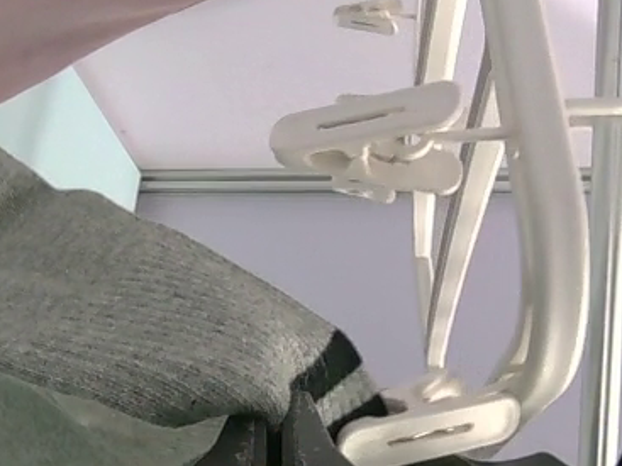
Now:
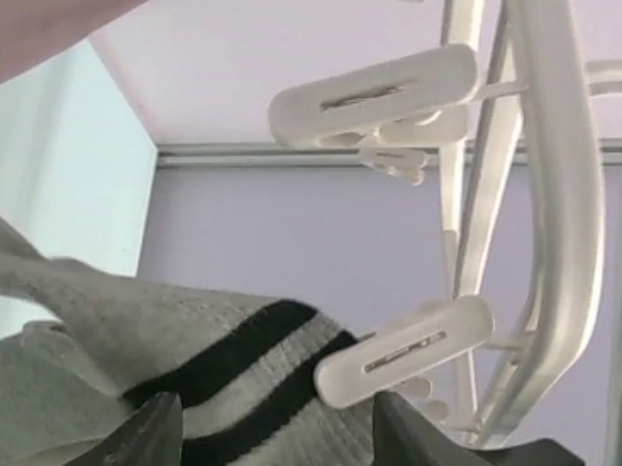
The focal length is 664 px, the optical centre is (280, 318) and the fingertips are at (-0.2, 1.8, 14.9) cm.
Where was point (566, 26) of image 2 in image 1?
[546, 62]
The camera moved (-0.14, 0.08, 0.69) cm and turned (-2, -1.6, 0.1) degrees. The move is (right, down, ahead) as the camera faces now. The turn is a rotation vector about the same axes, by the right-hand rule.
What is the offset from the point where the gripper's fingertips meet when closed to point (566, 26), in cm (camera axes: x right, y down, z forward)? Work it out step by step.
Same point in image 1: (546, 62)
Lens distortion: small
Corrected for the turn = (546, 62) rotated by (2, 1.6, -0.1) degrees = (571, 31)
Shift in x = 571 - 566 = 5 px, too small to triangulate
Depth ~ 16.8 cm
Right of the camera = (x - centre x) * depth / focal length = (566 - 280) * 16.8 / 664 = 7.2 cm
Down from the camera = (y - centre y) * depth / focal length = (26 - 318) * 16.8 / 664 = -7.4 cm
From the fingertips = (right, down, depth) - fingertips = (7.2, -7.4, 16.8) - (-0.2, 1.8, 14.9) = (7.4, -9.2, 1.9) cm
Between the fingers? no
